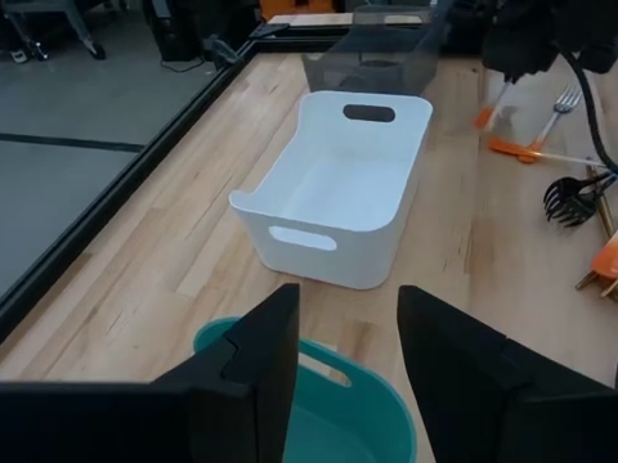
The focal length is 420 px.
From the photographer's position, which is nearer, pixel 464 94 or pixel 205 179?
pixel 205 179

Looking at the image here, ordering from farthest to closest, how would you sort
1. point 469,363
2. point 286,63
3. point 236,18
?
point 236,18 > point 286,63 > point 469,363

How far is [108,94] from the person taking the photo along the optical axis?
2956 millimetres

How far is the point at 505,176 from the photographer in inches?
17.13

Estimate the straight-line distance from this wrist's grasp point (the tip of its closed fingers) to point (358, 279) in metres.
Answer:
0.24

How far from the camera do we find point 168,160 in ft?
1.80

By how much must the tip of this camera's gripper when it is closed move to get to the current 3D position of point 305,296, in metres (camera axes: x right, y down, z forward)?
(-0.015, 0.037, 0.254)

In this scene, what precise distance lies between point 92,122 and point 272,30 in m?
2.33

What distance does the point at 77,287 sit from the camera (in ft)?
1.35

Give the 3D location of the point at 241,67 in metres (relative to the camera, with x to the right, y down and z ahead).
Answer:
(-0.116, -0.282, 0.719)

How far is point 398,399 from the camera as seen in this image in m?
0.21

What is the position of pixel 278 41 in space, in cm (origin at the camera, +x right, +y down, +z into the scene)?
(-5.4, -33.9, 74.7)

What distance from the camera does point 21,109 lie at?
9.760 ft

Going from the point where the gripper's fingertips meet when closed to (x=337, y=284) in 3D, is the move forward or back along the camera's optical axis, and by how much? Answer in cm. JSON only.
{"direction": "forward", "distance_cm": 25.7}

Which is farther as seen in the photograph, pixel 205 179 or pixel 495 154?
pixel 205 179

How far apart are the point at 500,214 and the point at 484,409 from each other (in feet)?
1.23

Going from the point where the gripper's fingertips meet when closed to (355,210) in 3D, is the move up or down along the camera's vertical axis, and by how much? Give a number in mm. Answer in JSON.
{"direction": "up", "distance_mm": 42}

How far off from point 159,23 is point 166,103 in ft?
2.77

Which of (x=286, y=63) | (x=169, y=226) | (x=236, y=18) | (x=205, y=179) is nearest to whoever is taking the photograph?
(x=169, y=226)

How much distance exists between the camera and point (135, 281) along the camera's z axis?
0.41 m

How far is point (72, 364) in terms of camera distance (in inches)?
13.72

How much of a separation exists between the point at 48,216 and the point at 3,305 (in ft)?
6.21

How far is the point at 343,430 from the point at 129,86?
10.639 feet

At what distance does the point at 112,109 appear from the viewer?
2762 mm

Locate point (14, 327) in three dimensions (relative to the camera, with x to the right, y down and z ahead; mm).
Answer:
(-270, 88, 384)

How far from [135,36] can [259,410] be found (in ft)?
14.29

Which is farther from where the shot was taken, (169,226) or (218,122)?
(218,122)
